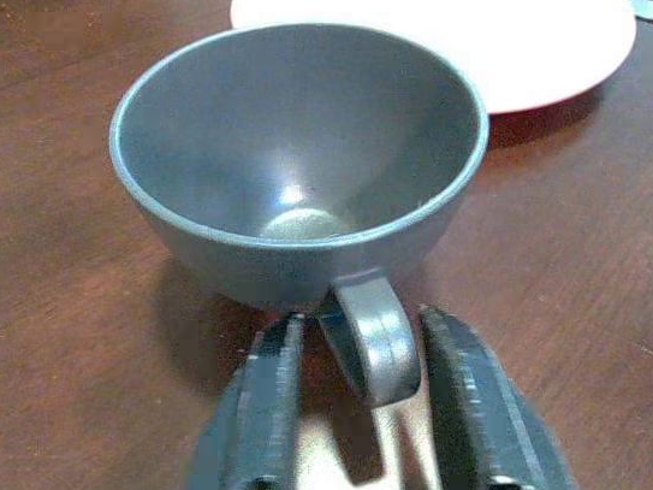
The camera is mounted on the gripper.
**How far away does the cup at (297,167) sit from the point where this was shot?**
About 7.0 in

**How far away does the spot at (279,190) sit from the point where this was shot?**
About 7.0 in

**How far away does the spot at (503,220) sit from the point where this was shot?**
About 7.8 in

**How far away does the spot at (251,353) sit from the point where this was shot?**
About 3.5 in

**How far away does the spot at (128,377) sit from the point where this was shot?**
About 6.1 in

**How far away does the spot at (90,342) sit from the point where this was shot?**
About 6.4 in

